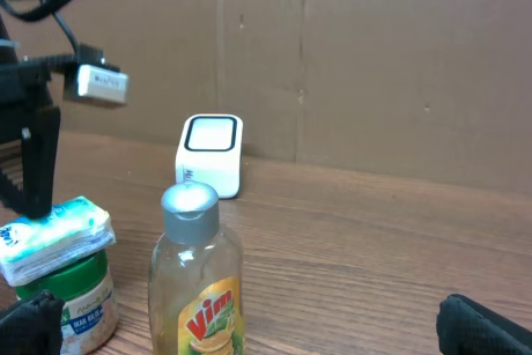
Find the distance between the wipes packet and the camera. ~245 mm
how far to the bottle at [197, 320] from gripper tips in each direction left by 37 mm, down by 99 mm, forward by 93 mm
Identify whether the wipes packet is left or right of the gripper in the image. left
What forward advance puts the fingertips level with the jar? ~139 mm
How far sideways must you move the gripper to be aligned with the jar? left by 130 mm
